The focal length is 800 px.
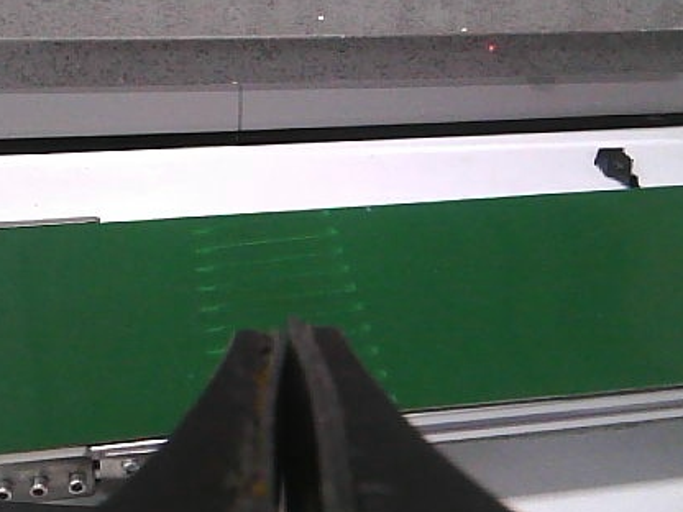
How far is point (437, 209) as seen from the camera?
1.572ft

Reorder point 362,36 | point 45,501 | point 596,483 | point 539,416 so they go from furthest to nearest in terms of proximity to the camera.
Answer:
point 362,36 > point 596,483 > point 539,416 > point 45,501

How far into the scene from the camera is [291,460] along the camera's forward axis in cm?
11.0

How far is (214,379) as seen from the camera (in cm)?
10.2

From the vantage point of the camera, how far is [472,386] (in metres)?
0.377

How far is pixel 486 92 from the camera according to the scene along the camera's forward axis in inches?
26.05

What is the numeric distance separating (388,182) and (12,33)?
296 millimetres

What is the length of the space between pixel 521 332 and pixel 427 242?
0.077m

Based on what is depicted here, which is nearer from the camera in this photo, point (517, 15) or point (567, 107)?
point (517, 15)

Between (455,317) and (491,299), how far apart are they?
0.97 inches

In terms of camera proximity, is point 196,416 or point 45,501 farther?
point 45,501

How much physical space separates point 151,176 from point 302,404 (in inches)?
20.33

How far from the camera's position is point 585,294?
1.415 feet

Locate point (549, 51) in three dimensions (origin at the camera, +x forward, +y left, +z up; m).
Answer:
(0.634, -0.161, 0.160)

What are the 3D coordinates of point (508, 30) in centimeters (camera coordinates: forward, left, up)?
(61.4, -12.6, 17.2)

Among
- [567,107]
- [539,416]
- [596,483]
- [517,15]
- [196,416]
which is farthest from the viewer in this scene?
[567,107]

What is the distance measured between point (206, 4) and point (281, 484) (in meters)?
0.573

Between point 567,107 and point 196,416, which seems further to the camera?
point 567,107

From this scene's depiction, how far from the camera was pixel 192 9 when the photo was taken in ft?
1.985

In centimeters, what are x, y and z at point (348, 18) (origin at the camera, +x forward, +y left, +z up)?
(61.2, -0.6, 18.3)

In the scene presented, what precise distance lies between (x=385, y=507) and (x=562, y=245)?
1.336 ft

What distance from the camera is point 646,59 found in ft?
2.160

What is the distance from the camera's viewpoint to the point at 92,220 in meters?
0.442
